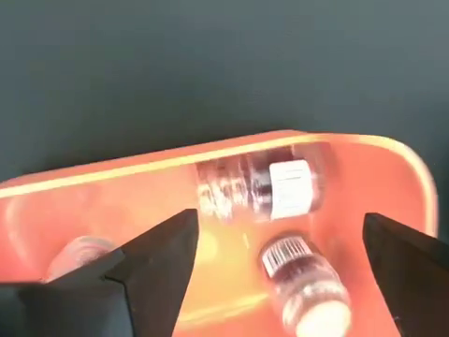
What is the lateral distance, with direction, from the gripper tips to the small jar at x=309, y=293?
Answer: 1.3 centimeters right
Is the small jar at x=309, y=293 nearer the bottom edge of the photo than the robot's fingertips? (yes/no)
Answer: yes
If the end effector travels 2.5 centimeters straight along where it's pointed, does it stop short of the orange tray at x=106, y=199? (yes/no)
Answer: yes
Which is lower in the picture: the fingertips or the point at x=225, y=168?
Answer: the fingertips
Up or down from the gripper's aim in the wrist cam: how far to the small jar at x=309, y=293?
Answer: 4.3 centimeters down
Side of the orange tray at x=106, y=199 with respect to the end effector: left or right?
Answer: left
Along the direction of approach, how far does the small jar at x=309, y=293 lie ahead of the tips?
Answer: about 1.1 centimeters
